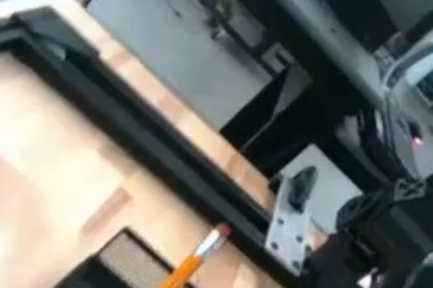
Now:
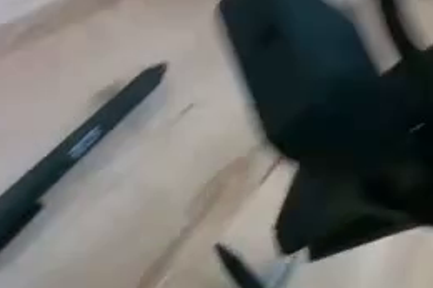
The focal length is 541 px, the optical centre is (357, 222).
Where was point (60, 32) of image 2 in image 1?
out of view
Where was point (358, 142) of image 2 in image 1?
moved
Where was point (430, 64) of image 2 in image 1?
moved
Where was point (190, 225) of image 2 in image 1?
out of view
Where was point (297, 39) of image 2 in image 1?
moved
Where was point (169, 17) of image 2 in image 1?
out of view
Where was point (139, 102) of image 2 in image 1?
out of view
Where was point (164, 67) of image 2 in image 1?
out of view
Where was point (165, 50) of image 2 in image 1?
out of view
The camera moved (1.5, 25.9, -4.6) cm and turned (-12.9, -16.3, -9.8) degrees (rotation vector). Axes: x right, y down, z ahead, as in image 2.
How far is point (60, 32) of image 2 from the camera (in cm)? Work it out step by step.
Match in image 1: out of view, so can't triangulate
Depth by eye ≈ 24.8 cm
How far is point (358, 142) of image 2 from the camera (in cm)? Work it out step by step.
Match in image 1: it moved, so can't triangulate
Depth by eye ≈ 14.9 cm
